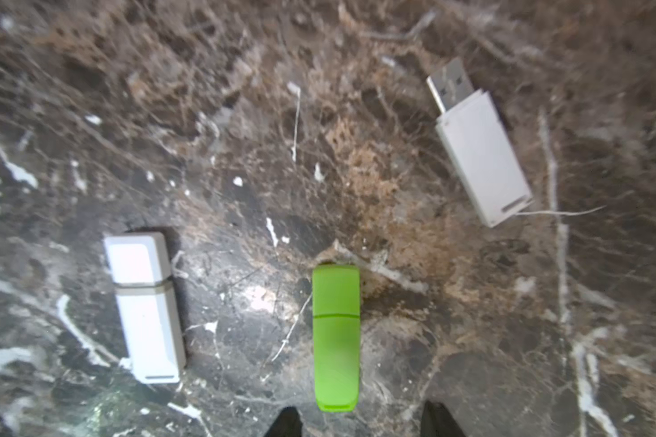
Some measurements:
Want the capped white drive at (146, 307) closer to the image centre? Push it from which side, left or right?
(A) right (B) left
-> (B) left
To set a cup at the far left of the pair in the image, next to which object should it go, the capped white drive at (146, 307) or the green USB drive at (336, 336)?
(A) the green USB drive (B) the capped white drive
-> (B) the capped white drive
